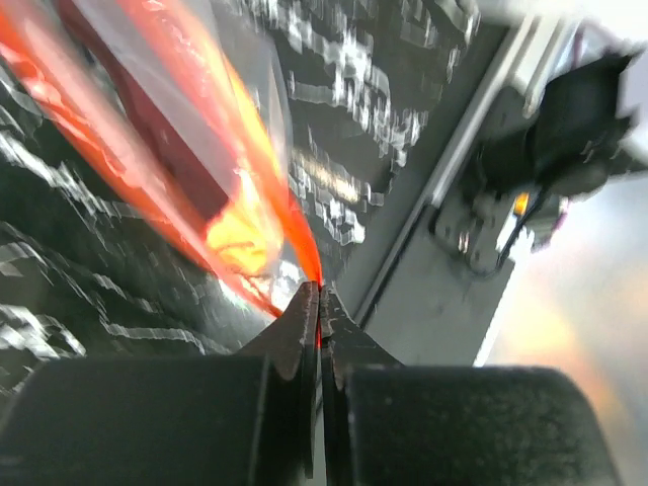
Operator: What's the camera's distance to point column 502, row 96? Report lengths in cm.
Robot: 40.9 centimetres
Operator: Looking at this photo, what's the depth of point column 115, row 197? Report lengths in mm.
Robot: 274 millimetres
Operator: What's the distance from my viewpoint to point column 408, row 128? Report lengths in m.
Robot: 0.370 metres
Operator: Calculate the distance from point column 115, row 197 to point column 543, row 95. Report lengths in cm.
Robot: 32.8 centimetres
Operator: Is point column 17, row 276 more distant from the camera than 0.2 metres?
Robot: yes
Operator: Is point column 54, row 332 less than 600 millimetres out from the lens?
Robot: yes
